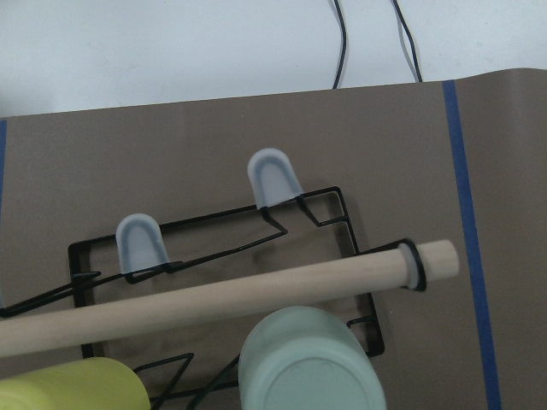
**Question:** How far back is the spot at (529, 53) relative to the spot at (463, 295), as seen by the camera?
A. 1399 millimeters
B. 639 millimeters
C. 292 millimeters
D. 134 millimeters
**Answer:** D.

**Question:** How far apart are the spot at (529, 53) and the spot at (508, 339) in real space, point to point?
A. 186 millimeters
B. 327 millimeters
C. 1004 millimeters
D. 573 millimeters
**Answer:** B.

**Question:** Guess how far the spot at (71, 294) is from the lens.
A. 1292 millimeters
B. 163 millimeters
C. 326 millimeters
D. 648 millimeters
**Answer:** C.

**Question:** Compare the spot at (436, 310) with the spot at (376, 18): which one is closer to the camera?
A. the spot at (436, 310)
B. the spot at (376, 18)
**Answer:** A.

